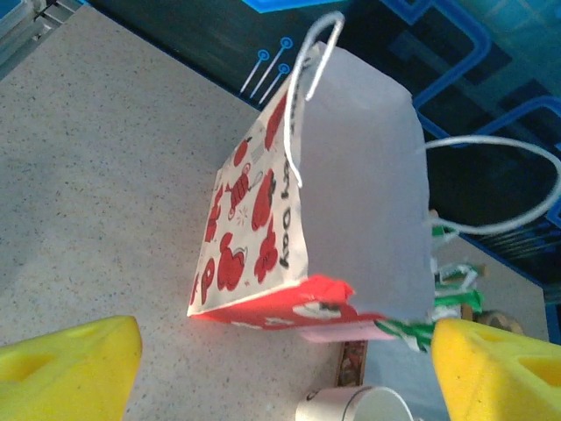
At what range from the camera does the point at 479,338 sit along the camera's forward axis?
76mm

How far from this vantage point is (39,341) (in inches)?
2.93

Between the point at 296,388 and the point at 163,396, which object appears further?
the point at 296,388

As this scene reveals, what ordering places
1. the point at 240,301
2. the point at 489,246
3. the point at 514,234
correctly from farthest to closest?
1. the point at 489,246
2. the point at 514,234
3. the point at 240,301

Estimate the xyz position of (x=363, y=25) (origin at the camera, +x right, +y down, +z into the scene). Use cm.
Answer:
(10.8, -24.0, 44.2)

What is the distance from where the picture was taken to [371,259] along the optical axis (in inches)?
9.98

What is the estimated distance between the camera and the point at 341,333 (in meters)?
0.409

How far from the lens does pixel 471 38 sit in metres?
0.421

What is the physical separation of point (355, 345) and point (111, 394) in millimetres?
444

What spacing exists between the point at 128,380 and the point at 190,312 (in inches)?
12.90

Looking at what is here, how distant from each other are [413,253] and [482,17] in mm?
323

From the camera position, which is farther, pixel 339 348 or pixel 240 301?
pixel 339 348

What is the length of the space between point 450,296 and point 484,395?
0.314 metres

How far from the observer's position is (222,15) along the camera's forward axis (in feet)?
1.568

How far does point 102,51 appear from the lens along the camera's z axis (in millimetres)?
482

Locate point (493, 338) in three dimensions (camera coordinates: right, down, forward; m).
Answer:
(0.048, 0.029, 0.076)

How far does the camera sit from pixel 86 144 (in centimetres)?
42.7

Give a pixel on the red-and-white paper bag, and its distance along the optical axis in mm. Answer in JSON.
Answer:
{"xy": [351, 175], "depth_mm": 293}
